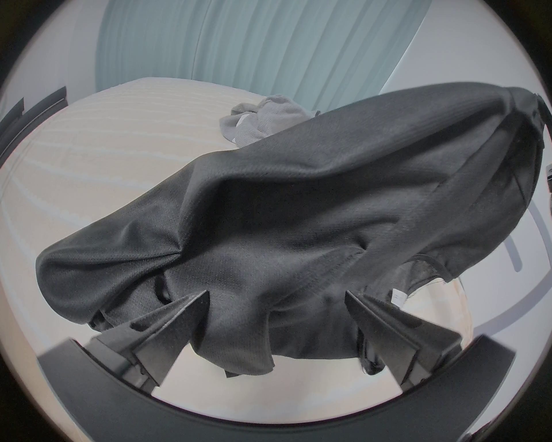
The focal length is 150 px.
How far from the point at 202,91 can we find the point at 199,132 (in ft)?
1.796

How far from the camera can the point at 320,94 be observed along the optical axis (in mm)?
1092

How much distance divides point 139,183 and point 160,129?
18.7 cm

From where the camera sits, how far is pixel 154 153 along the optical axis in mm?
203

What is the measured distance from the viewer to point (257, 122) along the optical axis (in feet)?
0.900

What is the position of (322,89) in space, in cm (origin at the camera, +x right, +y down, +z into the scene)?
(43.2, -119.4, 105.3)

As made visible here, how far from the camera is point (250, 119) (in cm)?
28.3

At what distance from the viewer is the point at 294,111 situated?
0.310 m

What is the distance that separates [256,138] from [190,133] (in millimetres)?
150

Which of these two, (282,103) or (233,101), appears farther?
(233,101)

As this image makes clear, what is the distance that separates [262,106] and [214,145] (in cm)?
16.6

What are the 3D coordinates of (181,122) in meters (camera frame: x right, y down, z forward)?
(-0.232, -0.244, 0.292)

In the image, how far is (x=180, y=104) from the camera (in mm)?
371

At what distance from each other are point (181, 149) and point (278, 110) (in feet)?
0.728

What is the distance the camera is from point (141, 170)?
174 millimetres

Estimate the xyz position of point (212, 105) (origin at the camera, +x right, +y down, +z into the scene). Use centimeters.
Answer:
(-22.6, -41.9, 43.2)

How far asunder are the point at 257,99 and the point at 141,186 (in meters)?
0.823

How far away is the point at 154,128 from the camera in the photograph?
0.245m

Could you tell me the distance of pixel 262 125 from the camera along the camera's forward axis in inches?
10.80
